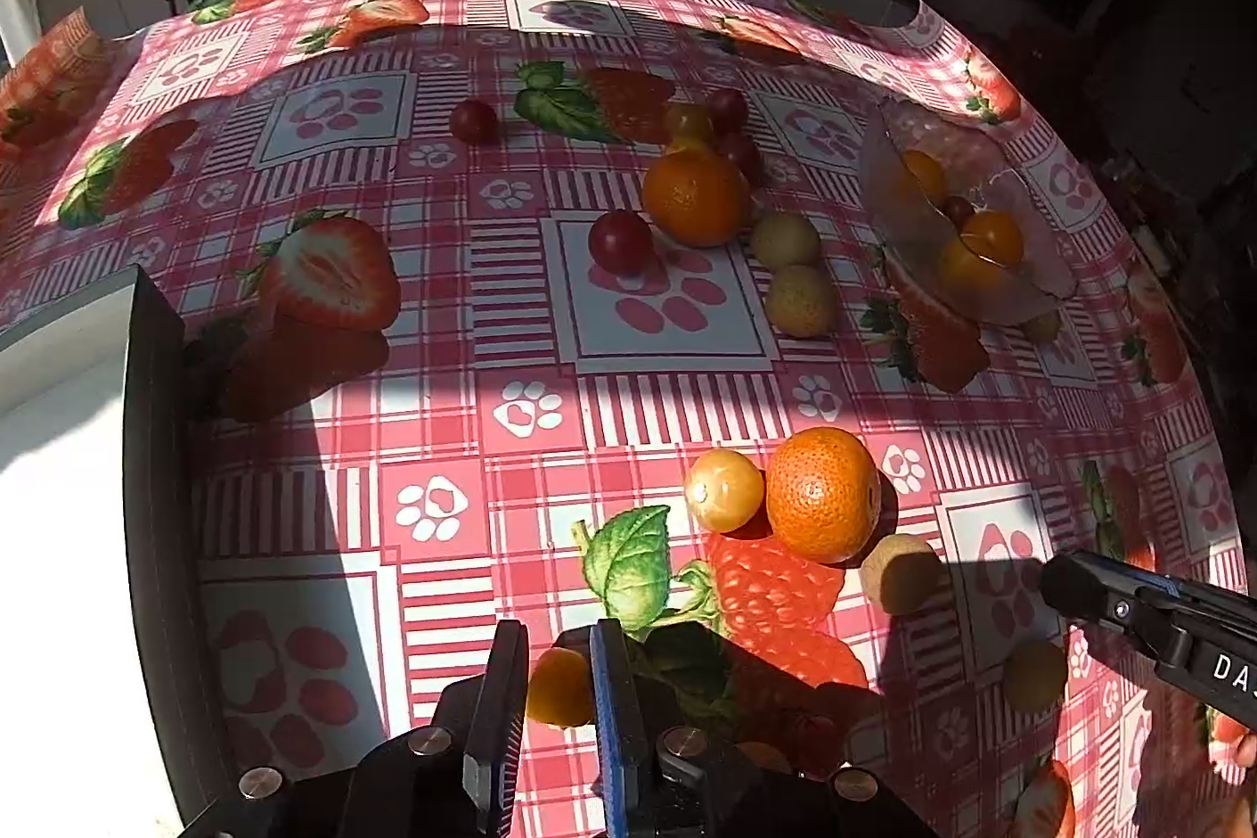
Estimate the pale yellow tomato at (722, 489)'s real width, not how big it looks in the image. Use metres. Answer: 0.021 metres.
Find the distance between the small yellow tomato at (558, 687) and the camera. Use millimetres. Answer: 120 millimetres.
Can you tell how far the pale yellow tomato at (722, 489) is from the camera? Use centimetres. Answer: 13.7 centimetres.
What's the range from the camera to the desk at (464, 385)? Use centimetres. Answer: 15.9 centimetres.
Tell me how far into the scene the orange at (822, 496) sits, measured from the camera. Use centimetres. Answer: 12.6 centimetres.
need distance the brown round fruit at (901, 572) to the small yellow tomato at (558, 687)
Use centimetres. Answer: 10.1 centimetres.
